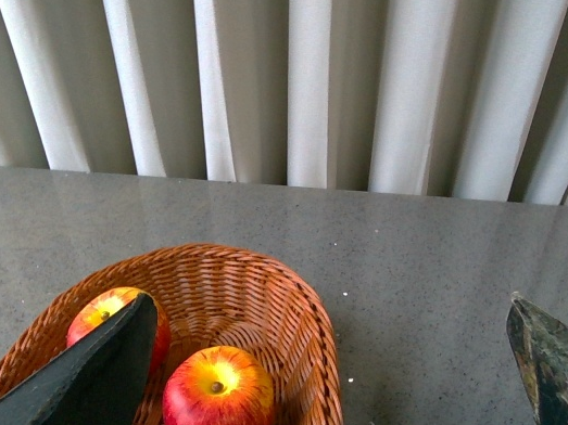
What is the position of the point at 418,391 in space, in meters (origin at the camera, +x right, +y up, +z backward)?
(0.115, -0.153, -0.363)

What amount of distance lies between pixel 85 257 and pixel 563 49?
0.659 metres

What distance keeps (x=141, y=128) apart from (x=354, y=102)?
323 mm

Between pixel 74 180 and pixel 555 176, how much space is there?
0.745 meters

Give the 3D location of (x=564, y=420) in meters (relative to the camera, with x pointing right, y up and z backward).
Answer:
(0.052, -0.039, -0.079)

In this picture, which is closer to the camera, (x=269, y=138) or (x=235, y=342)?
(x=235, y=342)

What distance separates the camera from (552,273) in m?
0.502

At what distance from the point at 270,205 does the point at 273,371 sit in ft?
1.037

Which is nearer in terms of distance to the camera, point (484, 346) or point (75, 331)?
point (75, 331)

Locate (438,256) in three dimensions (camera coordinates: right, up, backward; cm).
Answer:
(19.0, -5.4, -52.9)

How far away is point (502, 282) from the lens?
48.8cm

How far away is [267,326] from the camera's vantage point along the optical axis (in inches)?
15.48

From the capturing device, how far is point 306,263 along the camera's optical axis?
0.515 m

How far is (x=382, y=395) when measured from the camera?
360 millimetres

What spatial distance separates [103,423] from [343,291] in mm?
411

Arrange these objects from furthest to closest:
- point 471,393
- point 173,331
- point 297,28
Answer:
point 297,28 → point 173,331 → point 471,393

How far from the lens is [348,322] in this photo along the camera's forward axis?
1.417ft

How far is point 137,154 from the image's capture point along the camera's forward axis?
0.703 m

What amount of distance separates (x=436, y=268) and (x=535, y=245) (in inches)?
6.04

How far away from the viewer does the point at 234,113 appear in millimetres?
616

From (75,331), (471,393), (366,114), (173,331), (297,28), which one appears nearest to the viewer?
(75,331)

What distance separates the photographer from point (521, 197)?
676 mm

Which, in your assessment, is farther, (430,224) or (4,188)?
(4,188)
